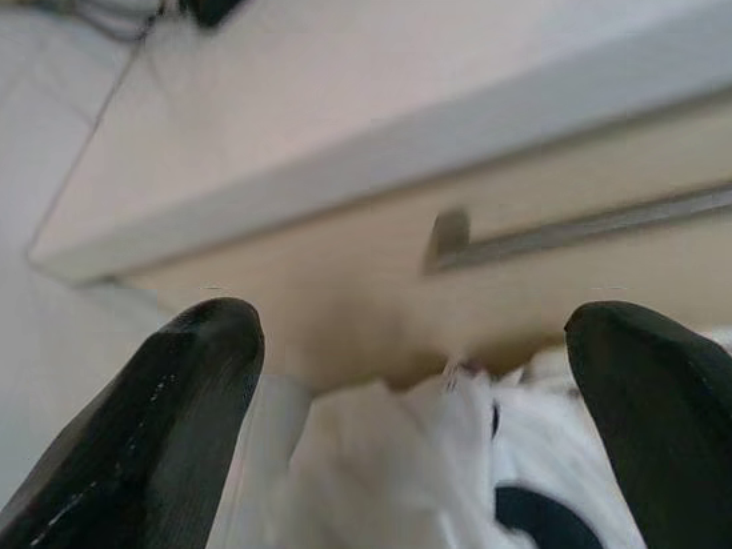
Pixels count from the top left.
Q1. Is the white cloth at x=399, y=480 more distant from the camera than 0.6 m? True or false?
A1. False.

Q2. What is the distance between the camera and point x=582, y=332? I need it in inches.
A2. Looks like 3.9 in.

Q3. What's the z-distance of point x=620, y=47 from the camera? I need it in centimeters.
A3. 17.9 cm or so.

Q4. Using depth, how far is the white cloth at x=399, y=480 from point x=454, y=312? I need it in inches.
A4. Straight line: 5.1 in.

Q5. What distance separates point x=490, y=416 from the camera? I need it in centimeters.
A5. It's 27.9 cm away.

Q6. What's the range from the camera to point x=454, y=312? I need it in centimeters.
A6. Roughly 37.5 cm from the viewpoint.

